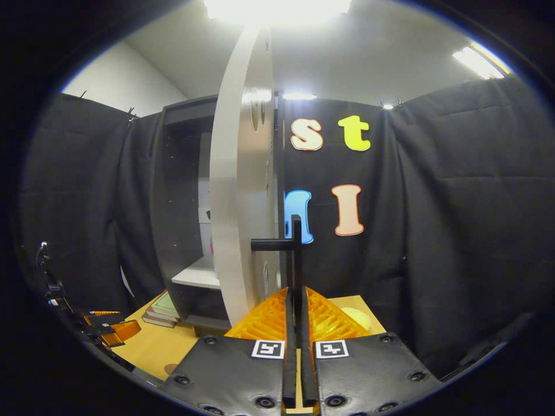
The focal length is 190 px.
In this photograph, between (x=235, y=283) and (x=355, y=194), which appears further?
(x=355, y=194)

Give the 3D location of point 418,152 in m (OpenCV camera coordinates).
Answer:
(0.283, -0.134, 0.280)

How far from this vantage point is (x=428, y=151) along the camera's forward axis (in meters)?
0.25

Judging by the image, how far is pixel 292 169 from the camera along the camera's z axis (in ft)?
1.21

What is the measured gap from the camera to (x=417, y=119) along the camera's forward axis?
10.50 inches

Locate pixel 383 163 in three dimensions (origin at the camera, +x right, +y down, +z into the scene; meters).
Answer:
(0.236, -0.118, 0.357)

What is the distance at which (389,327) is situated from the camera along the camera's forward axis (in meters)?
0.28

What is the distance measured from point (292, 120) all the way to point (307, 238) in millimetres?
298

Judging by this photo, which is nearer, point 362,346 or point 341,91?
point 362,346

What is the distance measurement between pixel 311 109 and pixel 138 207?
53.7 cm

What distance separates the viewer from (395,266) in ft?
1.06

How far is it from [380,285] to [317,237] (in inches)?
8.00

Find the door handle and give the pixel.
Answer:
(296, 255)

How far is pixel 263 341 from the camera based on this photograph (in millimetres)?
61

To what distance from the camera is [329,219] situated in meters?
0.37

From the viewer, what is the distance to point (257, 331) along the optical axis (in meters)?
0.08

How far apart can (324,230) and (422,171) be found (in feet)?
0.82

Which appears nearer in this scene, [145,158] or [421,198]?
[421,198]
